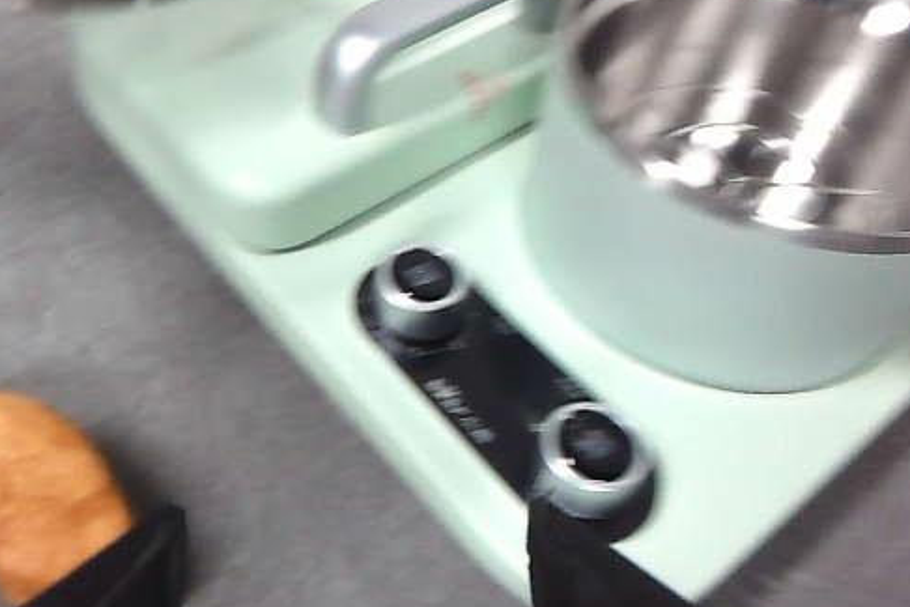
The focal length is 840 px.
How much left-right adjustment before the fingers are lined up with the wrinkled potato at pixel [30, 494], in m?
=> 0.110 m to the left.
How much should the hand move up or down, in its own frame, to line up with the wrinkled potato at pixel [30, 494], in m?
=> 0.083 m down.
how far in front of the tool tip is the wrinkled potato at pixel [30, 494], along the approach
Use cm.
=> About 14.2 cm.
